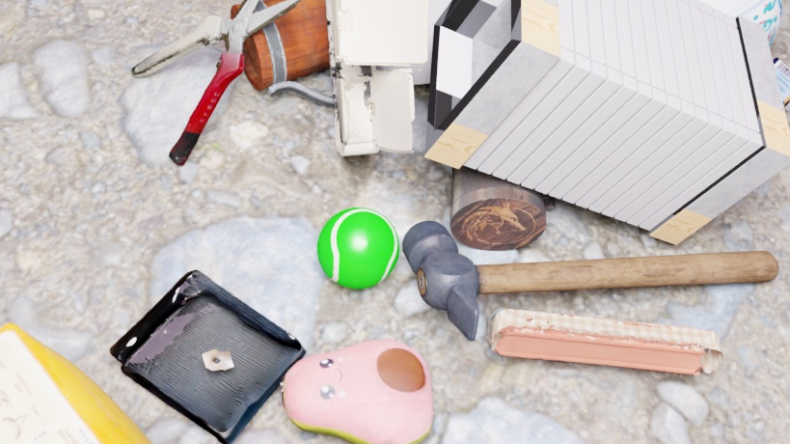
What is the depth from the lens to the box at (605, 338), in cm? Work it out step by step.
Opposite edges: (490, 330), (721, 354)
Real span across the view ≈ 18.5 cm
Span in pixels = √((721 − 490)² + (354 − 330)²) = 232 px
Focal length ≈ 890 px
Depth = focal length × real span ÷ span in pixels = 890 × 18.5 ÷ 232 = 71.0 cm
